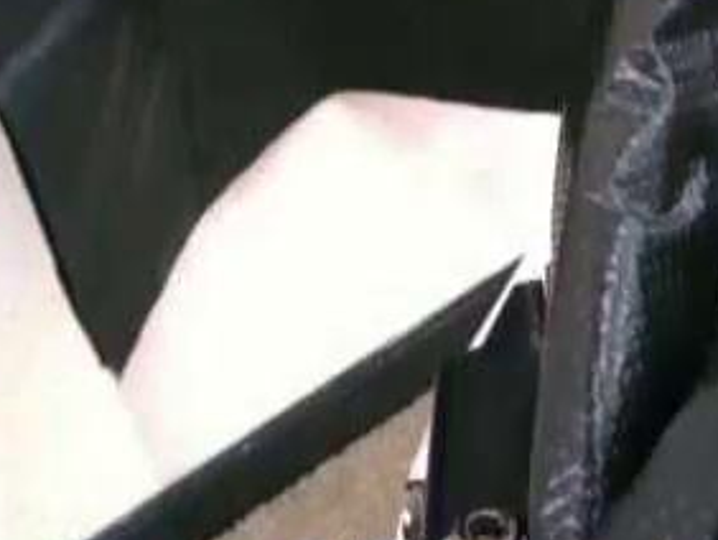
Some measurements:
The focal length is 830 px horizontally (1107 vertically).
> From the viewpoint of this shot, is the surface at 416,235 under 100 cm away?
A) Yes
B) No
A) Yes
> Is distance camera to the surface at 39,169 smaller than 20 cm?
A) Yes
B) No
B) No
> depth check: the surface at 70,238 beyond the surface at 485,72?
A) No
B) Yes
A) No
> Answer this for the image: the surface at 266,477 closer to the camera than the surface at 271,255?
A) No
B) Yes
A) No
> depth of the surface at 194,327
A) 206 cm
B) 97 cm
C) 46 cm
C) 46 cm
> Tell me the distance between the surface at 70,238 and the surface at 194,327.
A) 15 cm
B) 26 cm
A) 15 cm
